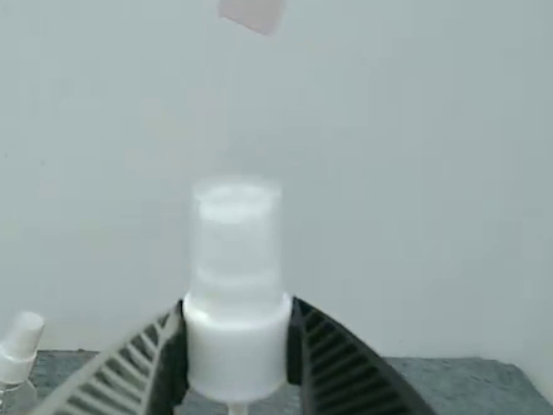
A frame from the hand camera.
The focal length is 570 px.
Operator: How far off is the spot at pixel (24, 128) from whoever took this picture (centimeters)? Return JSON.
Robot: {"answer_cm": 45.9}
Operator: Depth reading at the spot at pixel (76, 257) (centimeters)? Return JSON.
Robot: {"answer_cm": 52.9}
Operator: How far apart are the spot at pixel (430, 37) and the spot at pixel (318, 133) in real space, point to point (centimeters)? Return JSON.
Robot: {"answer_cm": 13.8}
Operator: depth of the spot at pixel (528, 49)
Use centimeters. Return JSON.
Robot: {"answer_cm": 59.3}
